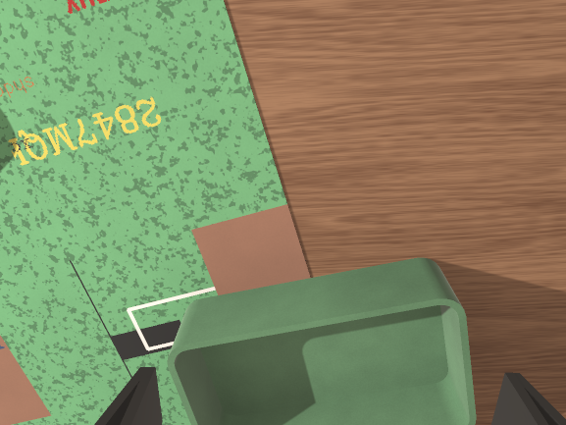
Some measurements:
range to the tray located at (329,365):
248 mm
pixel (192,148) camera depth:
208 mm
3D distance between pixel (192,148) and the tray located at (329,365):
134 mm
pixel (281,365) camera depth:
249 mm
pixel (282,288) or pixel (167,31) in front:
pixel (167,31)
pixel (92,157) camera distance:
211 mm
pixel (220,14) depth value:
186 mm
